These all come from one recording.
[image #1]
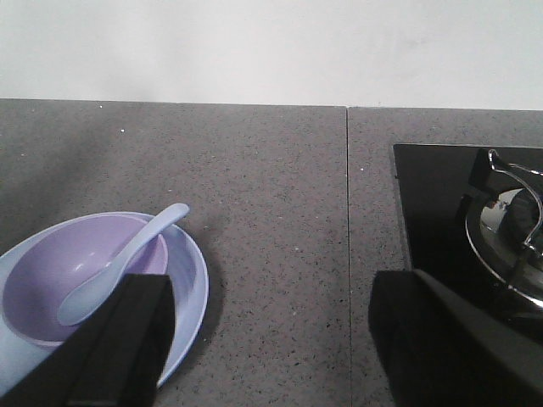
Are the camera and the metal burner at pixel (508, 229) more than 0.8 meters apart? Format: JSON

{"value": false}

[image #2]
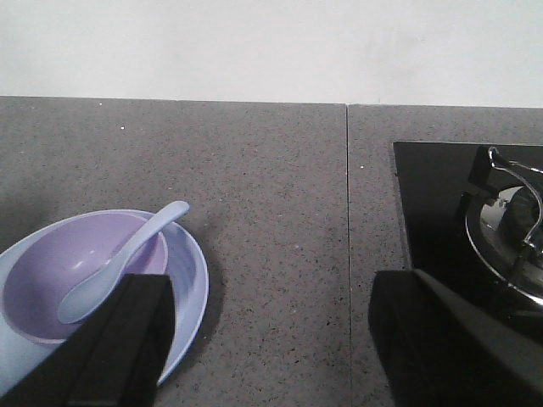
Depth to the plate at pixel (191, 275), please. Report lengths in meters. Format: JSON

{"value_m": 0.399}

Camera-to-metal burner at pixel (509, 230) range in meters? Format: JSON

{"value_m": 0.415}

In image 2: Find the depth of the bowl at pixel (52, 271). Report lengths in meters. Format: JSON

{"value_m": 0.397}

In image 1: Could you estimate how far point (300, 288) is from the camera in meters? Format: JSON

{"value_m": 0.403}

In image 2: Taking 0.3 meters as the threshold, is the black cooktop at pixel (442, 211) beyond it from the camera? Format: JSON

{"value": true}

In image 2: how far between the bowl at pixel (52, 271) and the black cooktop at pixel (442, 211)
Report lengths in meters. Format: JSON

{"value_m": 0.405}

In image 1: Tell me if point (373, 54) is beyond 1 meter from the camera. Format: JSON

{"value": false}

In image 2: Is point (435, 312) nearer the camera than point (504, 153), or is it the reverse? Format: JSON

{"value": "point (435, 312)"}

